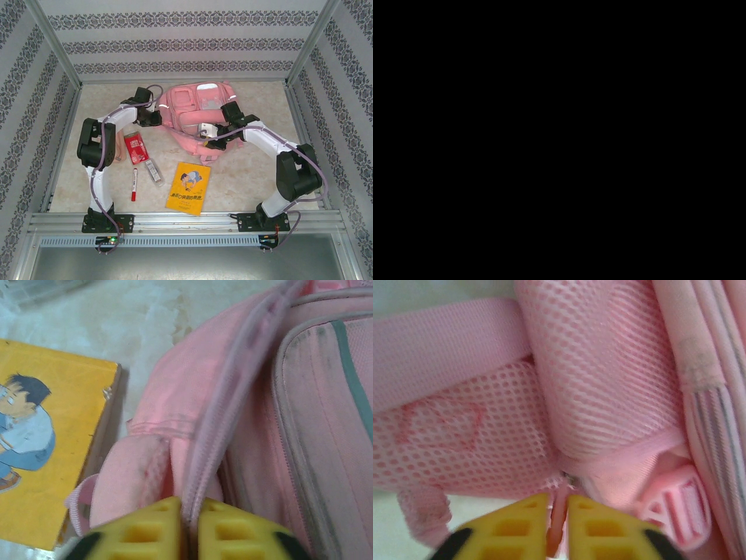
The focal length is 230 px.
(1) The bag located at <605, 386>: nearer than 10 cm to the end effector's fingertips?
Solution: Yes
